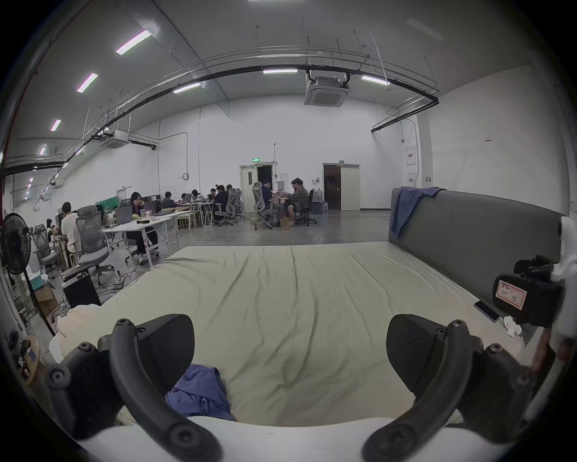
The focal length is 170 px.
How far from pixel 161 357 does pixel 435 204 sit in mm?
1283

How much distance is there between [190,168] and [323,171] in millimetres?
5997

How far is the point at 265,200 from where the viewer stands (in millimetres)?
4139

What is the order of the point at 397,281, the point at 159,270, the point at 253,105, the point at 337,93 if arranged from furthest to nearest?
the point at 253,105
the point at 337,93
the point at 159,270
the point at 397,281

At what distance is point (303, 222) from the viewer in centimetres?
493.0

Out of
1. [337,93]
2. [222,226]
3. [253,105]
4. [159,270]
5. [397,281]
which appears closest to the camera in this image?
[397,281]

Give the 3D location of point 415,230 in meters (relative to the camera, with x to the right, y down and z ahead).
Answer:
(0.932, -0.006, 1.039)

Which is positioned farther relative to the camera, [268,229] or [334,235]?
[268,229]

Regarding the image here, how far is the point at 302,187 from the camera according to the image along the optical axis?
460.1 cm

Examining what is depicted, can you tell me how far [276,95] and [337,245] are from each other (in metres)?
7.673

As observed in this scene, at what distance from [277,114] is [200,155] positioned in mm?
3885

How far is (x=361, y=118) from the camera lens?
247.57 inches

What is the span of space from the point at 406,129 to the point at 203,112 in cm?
957.2

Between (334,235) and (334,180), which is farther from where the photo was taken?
(334,180)

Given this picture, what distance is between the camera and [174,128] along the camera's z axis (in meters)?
6.127

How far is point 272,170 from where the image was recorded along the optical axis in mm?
6849

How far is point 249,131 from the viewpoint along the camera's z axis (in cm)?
643.0

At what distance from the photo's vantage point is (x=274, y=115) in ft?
20.547

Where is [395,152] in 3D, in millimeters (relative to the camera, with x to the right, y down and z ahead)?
(5109, -3803, 6651)

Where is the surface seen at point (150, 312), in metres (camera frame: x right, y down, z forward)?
(-0.635, 0.372, 0.560)

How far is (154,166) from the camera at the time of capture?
21.278 ft

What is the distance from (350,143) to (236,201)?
17.932ft

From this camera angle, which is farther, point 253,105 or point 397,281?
point 253,105
